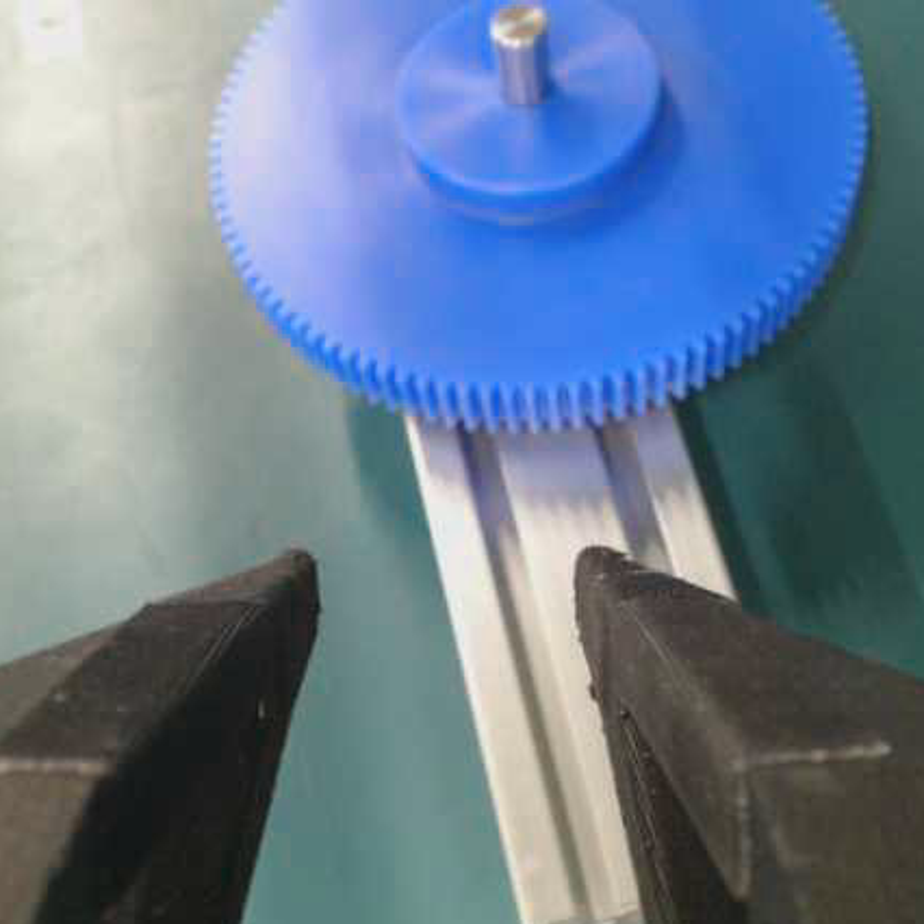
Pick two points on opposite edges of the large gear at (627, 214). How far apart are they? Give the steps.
Real span ≈ 13.8 cm
Endpoints: (215, 214), (851, 214)
Span in the image = 851 - 215 = 636 px
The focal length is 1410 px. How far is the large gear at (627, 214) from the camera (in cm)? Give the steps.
Depth = focal length * real span / span in the image = 1410 * 13.8 / 636 = 30.6 cm
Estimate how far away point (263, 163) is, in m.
0.321
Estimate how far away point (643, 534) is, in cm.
31.5
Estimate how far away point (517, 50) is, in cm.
29.3
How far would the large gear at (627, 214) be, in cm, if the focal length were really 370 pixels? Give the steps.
Depth = focal length * real span / span in the image = 370 * 13.8 / 636 = 8.0 cm
